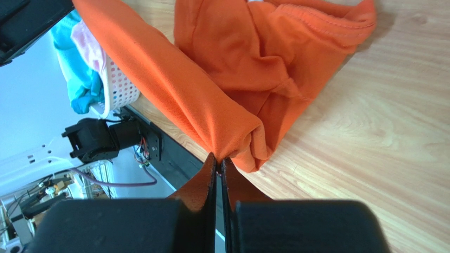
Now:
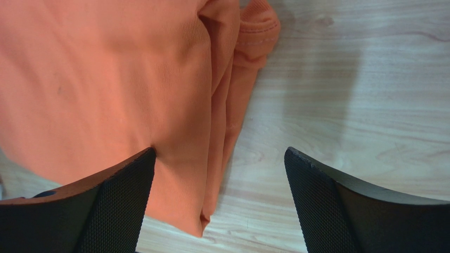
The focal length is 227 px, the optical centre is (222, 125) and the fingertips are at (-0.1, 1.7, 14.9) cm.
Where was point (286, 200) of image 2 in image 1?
[332, 159]
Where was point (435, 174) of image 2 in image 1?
out of view
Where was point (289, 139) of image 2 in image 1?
[353, 109]
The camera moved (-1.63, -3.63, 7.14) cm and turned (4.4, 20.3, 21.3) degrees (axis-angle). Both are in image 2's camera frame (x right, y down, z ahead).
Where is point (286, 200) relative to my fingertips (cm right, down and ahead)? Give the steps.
In image 1: (332, 159)
Lens distortion: small
With the camera's turn undone = (332, 159) rotated by (-4.4, -20.3, -21.3) degrees = (253, 148)
Disparity in y = 148 - 200 = -52 px
Pixels from centre = 148 - 125 = 23 px
Depth = (focal length * move down - pixels from centre * move ahead) / disparity = (227 * (-3.63) - 23 * 7.14) / (-52) = (-824.01 - 164.22) / (-52) = -988.23 / (-52) = 19.0 cm
Right of the camera = (x - centre x) * depth / focal length = (286 - 222) * 19.0 / 227 = 5.4 cm
Down from the camera = (y - centre y) * depth / focal length = (200 - 125) * 19.0 / 227 = 6.3 cm
From the fingertips = (right, down, depth) - fingertips = (5.4, 6.3, 19.0) - (-0.1, 1.7, 14.9) = (5.5, 4.6, 4.1) cm
Is that point where the fingertips would close? no
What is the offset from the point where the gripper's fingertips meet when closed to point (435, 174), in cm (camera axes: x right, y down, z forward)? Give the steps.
In image 1: out of view, so can't triangulate
Depth by eye ≈ 14.3 cm
Right of the camera ≈ 13.6 cm
Down from the camera ≈ 3.1 cm
From the fingertips = (right, down, depth) - fingertips = (13.6, 3.1, 14.3) - (-0.1, 1.7, 14.9) = (13.7, 1.4, -0.6) cm
Is that point where the fingertips would close? no
